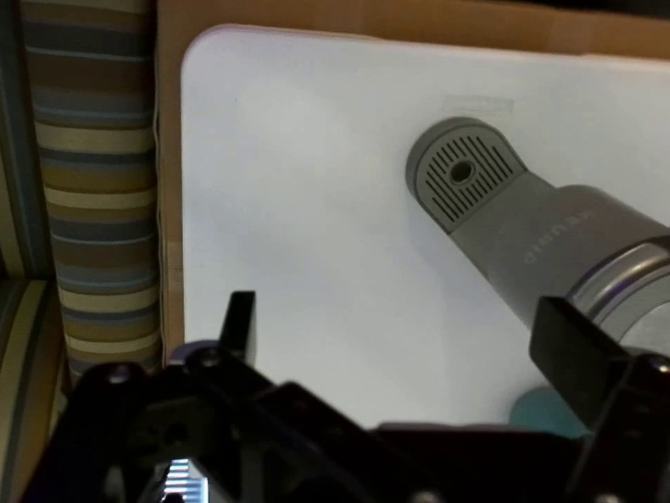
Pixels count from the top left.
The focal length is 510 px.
**Question:** I want to know how far point (144, 422) is from the camera. Use a full sentence.
**Answer:** The distance between the camera and point (144, 422) comes out to 10.4 centimeters.

**Question:** Point (162, 433) closer than 23 centimeters to the lens? (Y/N)
**Answer:** Y.

**Question:** Estimate the distance from the camera to point (137, 168). Use a full sentence.
**Answer:** Relative to the camera, point (137, 168) sits at a depth of 57.3 centimeters.

**Question:** How far into the scene is point (605, 229), counting from the camera? Use a full sentence.
**Answer:** The picture puts point (605, 229) at a depth of 32.1 centimeters.

